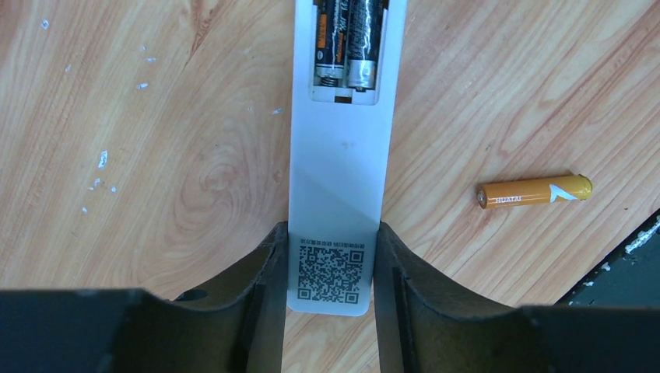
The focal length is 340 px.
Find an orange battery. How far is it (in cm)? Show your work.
Pixel: (566, 188)
Edges: (477, 197), (591, 186)
Span in the image = √((591 - 477)² + (197 - 186)²) = 115 px
Actual span ≈ 4.5 cm
Depth = focal length · actual span / span in the image = 340 · 4.5 / 115 = 13.3 cm
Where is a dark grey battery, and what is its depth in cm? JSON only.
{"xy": [333, 74], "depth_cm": 11.2}
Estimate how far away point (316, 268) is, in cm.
13.4
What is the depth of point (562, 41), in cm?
12.7
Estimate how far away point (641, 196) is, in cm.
14.5
